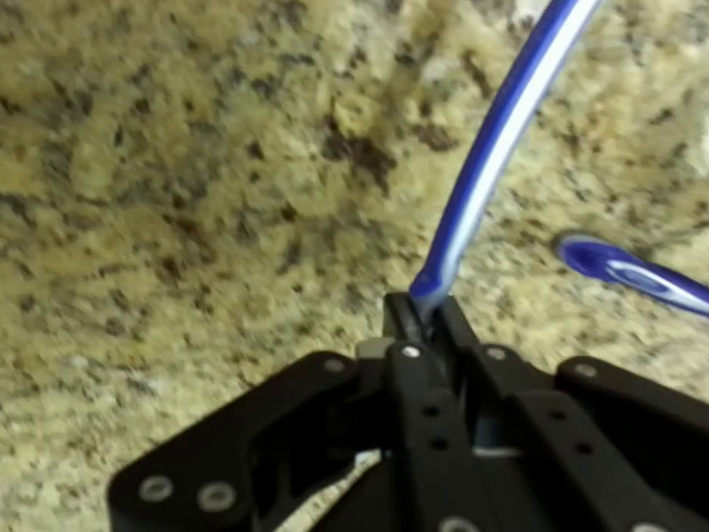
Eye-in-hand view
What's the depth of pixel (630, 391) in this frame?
11.4 cm
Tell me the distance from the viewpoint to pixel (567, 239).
24.2 cm
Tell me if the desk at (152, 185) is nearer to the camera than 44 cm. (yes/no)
yes
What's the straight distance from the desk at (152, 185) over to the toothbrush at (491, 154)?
12.3 cm
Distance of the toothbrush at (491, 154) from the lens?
13.7 cm
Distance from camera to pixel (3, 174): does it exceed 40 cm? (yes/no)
no
